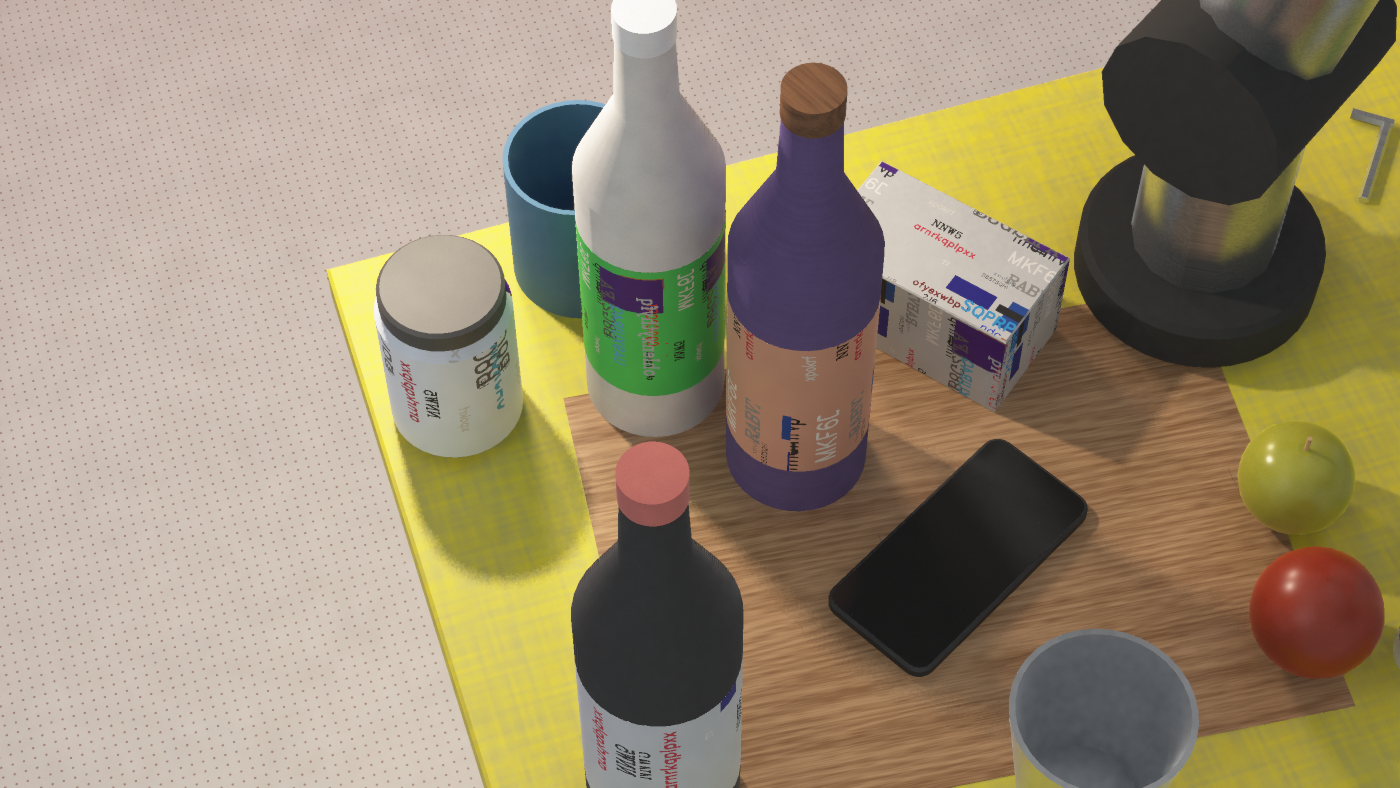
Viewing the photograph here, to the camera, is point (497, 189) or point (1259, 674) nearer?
point (1259, 674)

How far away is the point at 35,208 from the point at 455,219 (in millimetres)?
402

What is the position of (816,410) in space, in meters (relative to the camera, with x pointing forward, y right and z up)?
(1.317, 0.059, -0.008)

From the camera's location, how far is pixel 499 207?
249.9cm

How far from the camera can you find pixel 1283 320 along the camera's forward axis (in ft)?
4.681

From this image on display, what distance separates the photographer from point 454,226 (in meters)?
2.487

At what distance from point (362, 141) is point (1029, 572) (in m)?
1.322

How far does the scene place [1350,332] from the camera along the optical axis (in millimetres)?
1461

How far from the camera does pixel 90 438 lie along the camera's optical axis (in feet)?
7.725

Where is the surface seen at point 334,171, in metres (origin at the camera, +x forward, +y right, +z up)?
(2.524, -0.352, 0.215)

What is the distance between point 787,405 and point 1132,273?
0.243 meters

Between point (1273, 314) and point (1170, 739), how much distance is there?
0.284 m

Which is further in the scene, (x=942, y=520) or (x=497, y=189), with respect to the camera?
(x=497, y=189)

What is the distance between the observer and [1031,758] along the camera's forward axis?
3.970ft

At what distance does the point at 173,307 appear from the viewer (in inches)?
95.87

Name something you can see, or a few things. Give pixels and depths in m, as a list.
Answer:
- box (960, 288): 1.396 m
- bottle (658, 641): 1.116 m

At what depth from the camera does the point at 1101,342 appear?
4.781ft

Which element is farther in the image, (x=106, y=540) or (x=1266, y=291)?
(x=106, y=540)
